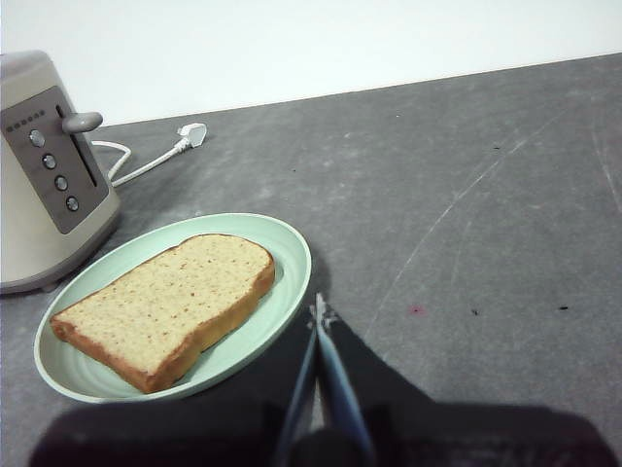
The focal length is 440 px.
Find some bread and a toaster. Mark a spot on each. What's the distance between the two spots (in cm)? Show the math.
Bread: at (148, 325), depth ≈ 29.8 cm
Toaster: at (61, 204), depth ≈ 39.2 cm
Gap in the image plane ≈ 14.3 cm
Depth gap = 39.2 − 29.8 = 9.4 cm
Straight-line distance = √(gap in the image plane² + depth gap²) = √(14.3² + 9.4²) = 17.1 cm
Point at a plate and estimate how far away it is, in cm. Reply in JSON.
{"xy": [79, 377], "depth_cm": 28.5}
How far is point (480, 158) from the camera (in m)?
0.461
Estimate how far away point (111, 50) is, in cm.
76.2
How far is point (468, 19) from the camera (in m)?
0.655
